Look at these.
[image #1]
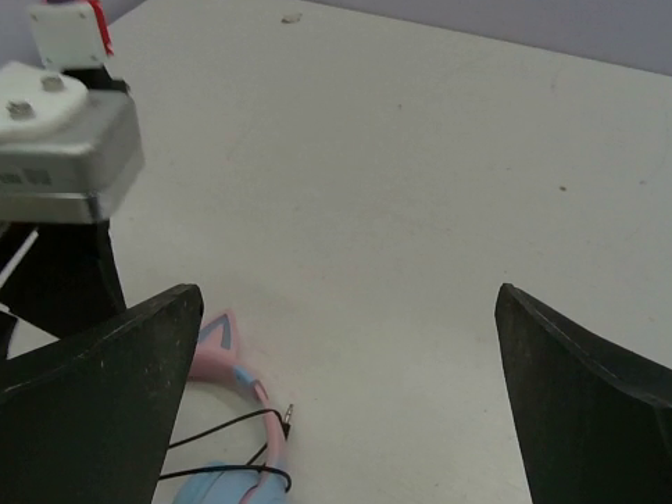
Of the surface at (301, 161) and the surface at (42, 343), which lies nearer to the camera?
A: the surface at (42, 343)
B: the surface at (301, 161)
A
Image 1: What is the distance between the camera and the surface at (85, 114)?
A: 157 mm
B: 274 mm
A
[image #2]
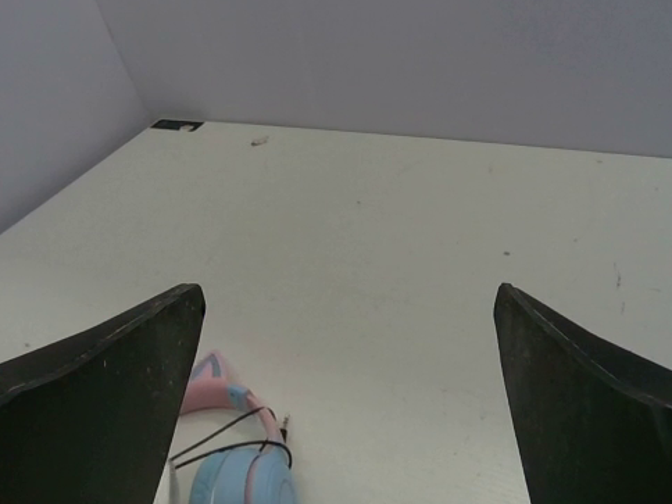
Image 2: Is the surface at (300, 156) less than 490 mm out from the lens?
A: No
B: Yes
A
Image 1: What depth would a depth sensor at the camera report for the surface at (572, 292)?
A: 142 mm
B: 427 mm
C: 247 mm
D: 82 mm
B
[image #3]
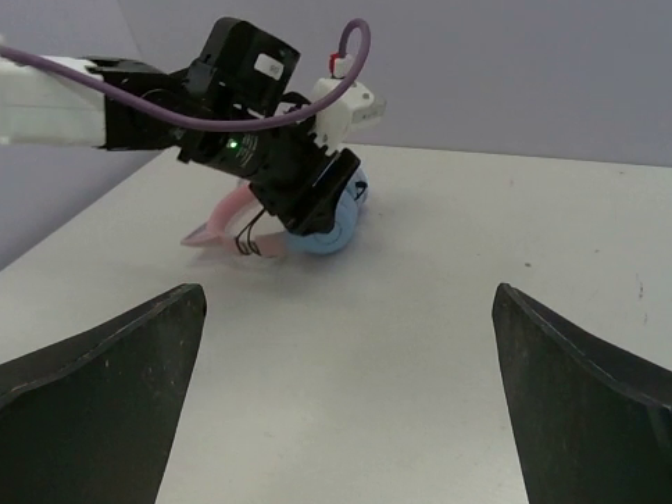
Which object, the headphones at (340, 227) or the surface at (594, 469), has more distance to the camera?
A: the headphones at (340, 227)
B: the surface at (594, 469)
A
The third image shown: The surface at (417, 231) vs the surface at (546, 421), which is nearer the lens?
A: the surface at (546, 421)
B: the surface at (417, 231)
A
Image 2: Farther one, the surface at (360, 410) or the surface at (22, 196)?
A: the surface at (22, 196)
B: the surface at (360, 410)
A
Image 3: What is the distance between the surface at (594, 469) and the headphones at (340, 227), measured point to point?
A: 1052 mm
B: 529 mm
B
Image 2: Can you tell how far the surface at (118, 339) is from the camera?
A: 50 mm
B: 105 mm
B
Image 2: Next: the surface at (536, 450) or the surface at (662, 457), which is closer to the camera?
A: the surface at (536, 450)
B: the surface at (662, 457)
B
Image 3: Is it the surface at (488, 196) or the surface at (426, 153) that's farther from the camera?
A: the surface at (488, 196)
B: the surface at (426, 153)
B
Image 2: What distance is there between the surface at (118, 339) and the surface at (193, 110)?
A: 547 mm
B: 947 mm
B
